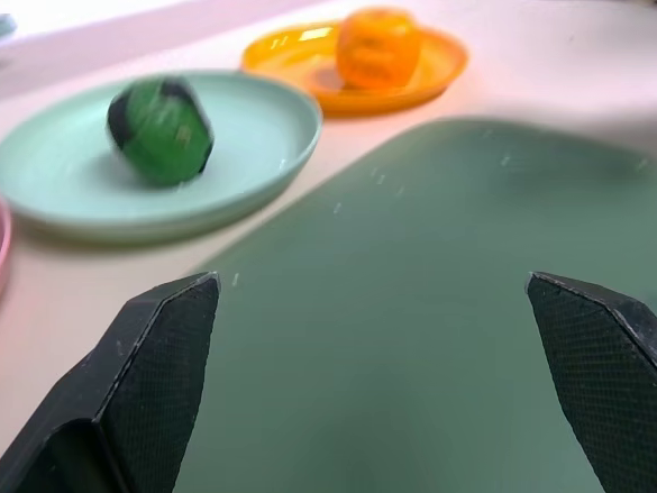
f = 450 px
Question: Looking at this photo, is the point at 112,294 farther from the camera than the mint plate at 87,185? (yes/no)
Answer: No.

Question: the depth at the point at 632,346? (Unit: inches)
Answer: Estimated at 2.6 inches.

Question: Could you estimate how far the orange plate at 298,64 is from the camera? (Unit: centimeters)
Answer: 42.1 centimeters, roughly.

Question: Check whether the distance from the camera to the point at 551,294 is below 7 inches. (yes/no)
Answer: Yes.

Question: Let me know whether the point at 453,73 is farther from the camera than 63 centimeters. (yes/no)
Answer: No.

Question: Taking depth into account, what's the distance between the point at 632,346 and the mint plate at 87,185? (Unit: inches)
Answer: 11.1 inches

